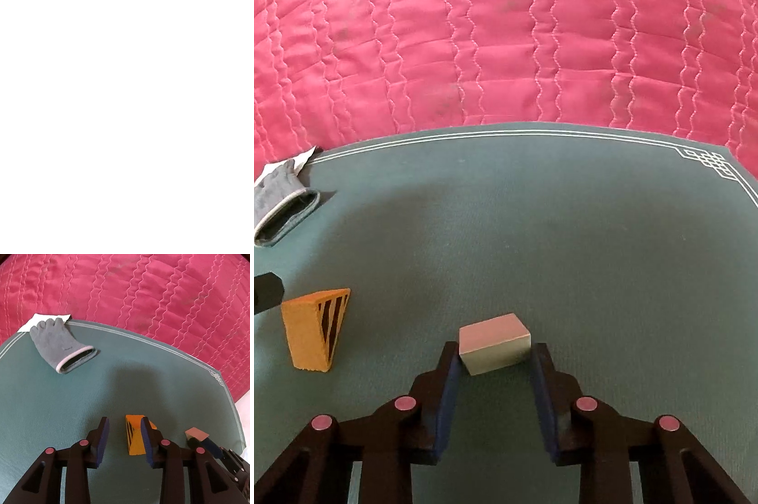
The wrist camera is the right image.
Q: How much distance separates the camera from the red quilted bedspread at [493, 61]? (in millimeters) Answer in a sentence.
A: In camera coordinates, the red quilted bedspread at [493, 61] has a depth of 293 mm.
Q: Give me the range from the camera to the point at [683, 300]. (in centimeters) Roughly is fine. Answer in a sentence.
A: Along the camera's viewing axis, the point at [683, 300] is 14 cm out.
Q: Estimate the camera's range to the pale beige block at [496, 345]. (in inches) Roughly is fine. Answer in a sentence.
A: The pale beige block at [496, 345] sits 4 in from the camera.
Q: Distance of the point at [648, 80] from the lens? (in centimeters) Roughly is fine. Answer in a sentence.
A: In this image, the depth of the point at [648, 80] is roughly 28 cm.
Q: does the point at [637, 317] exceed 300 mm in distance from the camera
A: No.
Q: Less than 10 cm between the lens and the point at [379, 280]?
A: No.
